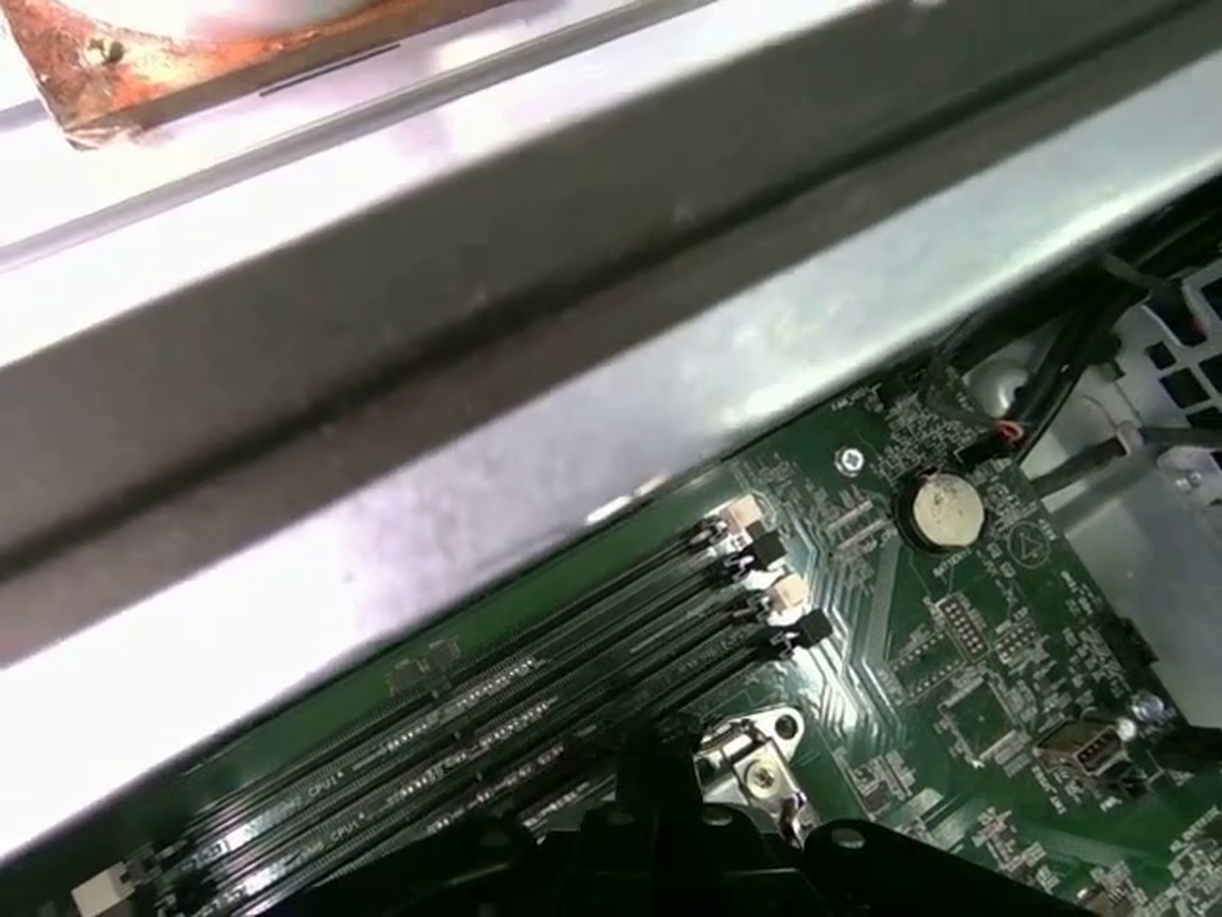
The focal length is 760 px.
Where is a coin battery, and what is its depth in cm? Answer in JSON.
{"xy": [940, 509], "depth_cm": 19.7}
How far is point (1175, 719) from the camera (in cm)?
19.9
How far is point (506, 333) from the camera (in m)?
0.037
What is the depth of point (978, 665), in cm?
19.5
